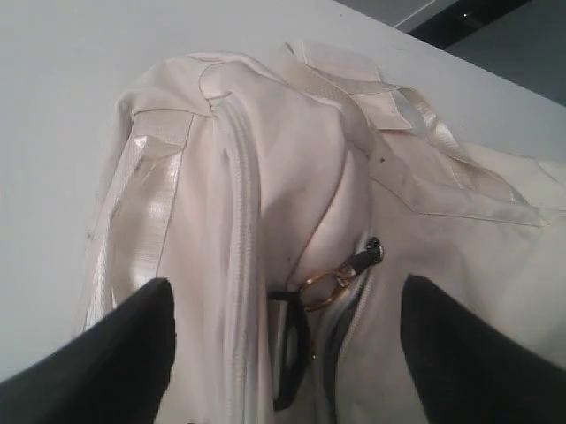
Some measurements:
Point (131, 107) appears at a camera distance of 13.1 in.
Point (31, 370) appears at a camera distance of 3.0 in.
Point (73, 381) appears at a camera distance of 2.8 in.
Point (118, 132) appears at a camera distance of 12.8 in.
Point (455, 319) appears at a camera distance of 3.6 in.
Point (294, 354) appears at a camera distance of 7.7 in.
